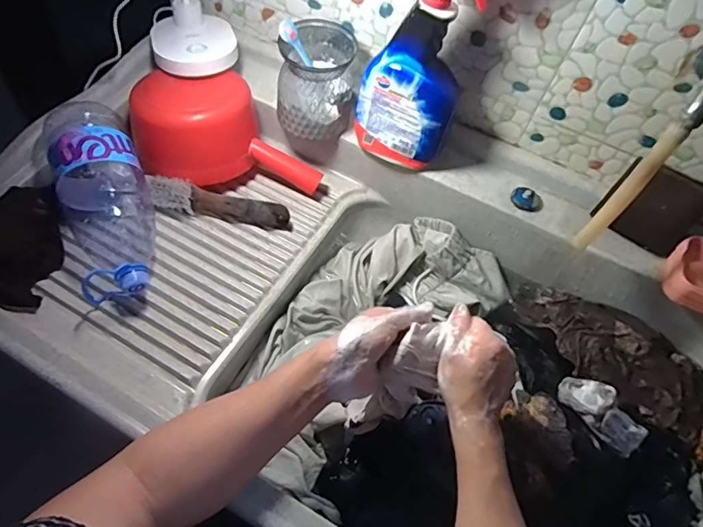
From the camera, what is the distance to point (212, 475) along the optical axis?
0.415 metres

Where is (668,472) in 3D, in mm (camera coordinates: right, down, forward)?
(368, 244, 607)

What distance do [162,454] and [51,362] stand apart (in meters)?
0.188

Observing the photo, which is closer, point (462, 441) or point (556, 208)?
point (462, 441)

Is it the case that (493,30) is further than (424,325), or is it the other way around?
(493,30)

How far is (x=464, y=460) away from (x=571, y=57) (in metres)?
0.459

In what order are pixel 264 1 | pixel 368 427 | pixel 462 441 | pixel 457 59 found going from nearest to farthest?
pixel 462 441
pixel 368 427
pixel 457 59
pixel 264 1

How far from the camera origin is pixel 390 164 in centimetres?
70.9

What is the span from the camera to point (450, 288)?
71.5 cm

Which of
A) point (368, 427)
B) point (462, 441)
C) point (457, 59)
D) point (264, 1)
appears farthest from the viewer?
point (264, 1)

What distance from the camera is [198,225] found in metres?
0.674

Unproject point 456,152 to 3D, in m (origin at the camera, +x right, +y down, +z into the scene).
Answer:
(0.151, -0.161, 0.736)

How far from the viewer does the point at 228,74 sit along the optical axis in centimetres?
70.2

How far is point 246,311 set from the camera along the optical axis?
60.5cm

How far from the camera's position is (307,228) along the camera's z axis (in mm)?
702

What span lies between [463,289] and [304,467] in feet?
1.074

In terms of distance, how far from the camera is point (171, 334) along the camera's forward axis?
1.887ft

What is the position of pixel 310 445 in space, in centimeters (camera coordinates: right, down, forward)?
(-4.8, 20.8, 56.7)

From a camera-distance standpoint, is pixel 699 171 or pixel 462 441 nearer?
pixel 462 441

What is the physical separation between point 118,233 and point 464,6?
1.593 ft

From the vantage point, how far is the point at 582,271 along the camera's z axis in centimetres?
69.6

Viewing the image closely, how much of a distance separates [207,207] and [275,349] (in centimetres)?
21.6

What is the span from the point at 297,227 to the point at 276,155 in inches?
4.54
